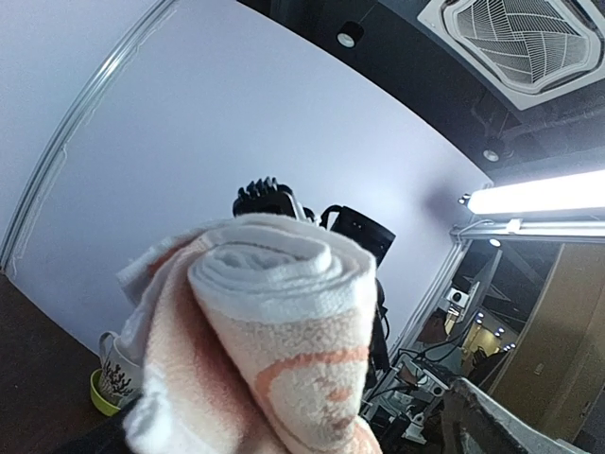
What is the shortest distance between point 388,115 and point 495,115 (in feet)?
7.072

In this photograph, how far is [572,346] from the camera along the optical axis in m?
1.886

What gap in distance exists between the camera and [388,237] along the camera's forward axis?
0.266 m

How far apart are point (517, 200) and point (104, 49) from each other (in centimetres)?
99.2

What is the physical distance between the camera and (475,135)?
2.462 metres

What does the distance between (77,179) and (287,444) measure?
2.679 feet

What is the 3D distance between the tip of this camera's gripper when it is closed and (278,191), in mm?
117

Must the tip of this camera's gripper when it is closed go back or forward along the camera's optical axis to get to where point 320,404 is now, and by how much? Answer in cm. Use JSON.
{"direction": "back", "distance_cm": 1.8}

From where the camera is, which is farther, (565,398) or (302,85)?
(565,398)

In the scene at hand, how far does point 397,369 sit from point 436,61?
7.762 ft

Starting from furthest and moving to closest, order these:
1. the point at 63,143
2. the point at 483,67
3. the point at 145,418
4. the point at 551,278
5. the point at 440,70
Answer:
the point at 551,278, the point at 440,70, the point at 483,67, the point at 63,143, the point at 145,418

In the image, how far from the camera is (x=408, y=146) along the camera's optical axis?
30.27 inches

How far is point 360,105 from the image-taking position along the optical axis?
29.33 inches

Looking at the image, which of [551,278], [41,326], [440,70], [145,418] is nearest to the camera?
[145,418]

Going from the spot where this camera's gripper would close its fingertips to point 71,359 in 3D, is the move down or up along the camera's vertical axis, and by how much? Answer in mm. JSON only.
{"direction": "down", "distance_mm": 206}

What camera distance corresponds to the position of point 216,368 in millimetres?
80

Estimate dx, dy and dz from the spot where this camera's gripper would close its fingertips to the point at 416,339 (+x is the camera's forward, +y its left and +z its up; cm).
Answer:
(66.6, -27.1, -21.0)

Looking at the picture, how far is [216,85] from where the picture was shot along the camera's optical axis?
686 mm

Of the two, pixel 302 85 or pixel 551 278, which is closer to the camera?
pixel 302 85

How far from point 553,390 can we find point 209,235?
9.407ft

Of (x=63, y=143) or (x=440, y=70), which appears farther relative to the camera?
(x=440, y=70)

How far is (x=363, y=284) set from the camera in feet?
0.259

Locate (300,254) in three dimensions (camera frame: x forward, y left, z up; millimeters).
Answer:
(83, 3, -5)

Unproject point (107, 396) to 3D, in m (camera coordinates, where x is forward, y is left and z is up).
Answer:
(0.434, 0.359, -0.282)

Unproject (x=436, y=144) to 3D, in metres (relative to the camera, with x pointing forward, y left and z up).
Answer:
(0.783, -0.336, 0.247)

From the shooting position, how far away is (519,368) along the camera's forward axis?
2.283 m

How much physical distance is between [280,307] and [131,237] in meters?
0.718
